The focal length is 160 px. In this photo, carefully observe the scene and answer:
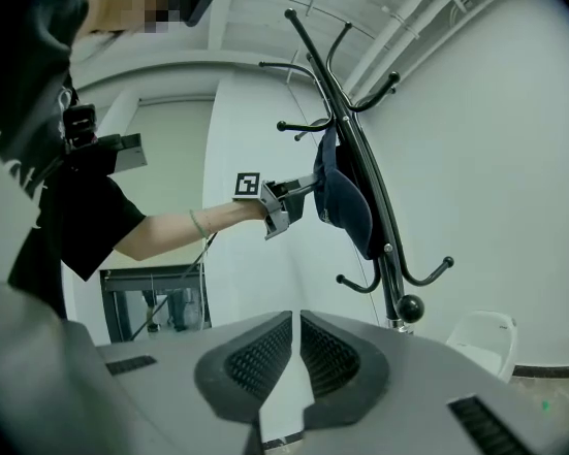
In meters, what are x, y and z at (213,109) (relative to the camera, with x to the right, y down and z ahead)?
(-0.491, -0.804, 0.884)

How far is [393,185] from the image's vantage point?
1.24 m

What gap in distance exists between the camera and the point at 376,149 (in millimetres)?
1310

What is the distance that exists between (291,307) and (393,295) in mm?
613

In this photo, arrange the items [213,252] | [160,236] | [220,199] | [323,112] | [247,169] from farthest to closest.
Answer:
[323,112] → [247,169] → [220,199] → [213,252] → [160,236]

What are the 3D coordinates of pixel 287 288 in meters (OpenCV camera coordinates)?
(0.013, 0.297, 0.724)

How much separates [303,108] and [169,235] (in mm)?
1388

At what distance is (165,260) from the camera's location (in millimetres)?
780

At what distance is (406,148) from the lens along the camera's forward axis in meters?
1.08

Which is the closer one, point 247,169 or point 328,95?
point 328,95

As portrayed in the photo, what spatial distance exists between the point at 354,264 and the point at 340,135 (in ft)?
2.60

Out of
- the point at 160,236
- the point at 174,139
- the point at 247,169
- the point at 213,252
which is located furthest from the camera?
the point at 174,139

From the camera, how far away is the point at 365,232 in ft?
0.69

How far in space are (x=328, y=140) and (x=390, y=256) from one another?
0.24m

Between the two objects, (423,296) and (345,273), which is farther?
(423,296)

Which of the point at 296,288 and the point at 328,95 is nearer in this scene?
the point at 328,95

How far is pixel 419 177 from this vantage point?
1.01 metres

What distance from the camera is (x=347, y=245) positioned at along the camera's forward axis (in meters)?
0.89

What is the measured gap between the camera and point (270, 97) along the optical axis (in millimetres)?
1076

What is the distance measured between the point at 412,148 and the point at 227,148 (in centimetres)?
145.1

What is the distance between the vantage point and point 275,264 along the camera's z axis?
741mm

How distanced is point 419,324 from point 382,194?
1482 mm

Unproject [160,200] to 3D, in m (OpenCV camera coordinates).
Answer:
(-0.775, -0.175, 0.837)
